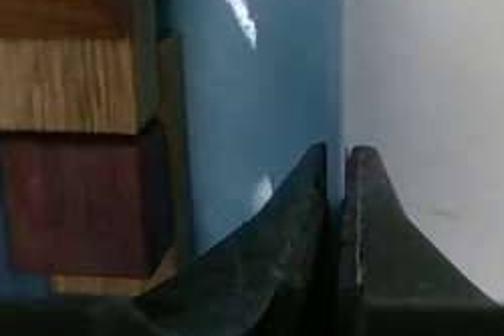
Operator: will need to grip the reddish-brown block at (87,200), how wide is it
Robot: about 32mm
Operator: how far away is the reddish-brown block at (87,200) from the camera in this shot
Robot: about 157mm
